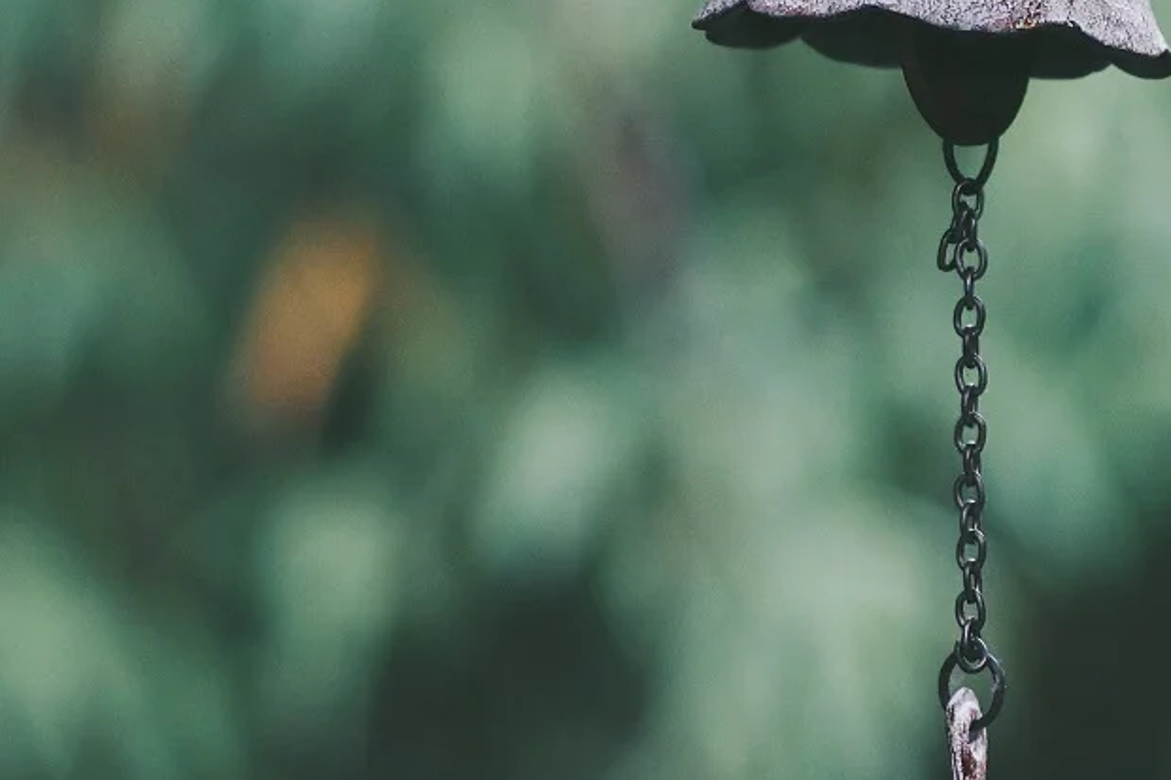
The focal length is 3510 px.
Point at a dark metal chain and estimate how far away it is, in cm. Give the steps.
Pixel: (973, 425)
Endpoints: (956, 148), (973, 726)
Apparent size = √((973 - 956)² + (726 - 148)²) = 578 px
Real size ≈ 7.7 cm
Distance from the camera = focal length × real size / apparent size = 3510 × 7.7 / 578 = 46.8 cm
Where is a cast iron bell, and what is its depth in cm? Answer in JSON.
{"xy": [973, 6], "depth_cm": 45.3}
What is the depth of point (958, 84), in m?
0.469
